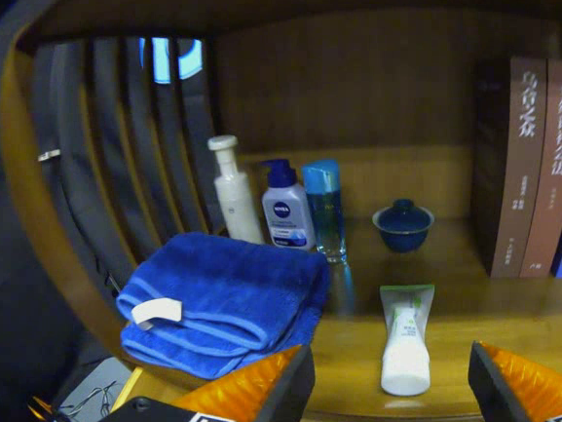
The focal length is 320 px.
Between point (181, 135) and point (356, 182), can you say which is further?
point (356, 182)

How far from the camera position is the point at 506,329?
0.214 metres

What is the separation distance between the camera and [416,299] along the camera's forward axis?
26.9 centimetres

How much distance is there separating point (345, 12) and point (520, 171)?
1.103 feet

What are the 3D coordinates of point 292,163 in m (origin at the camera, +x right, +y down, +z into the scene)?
(0.016, -0.084, 0.494)

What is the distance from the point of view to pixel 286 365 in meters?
0.119

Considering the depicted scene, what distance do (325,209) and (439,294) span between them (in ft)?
0.539

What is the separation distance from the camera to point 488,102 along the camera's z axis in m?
0.280

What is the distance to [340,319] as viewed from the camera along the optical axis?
29.4cm

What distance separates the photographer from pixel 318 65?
407 mm

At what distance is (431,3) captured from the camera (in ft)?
0.969

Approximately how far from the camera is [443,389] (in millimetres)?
183

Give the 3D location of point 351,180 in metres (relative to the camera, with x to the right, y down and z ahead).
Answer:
(0.105, -0.053, 0.474)

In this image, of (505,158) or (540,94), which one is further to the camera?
(505,158)

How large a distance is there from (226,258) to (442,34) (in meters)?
0.410

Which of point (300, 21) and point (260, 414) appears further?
point (300, 21)

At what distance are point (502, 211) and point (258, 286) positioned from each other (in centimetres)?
24.4

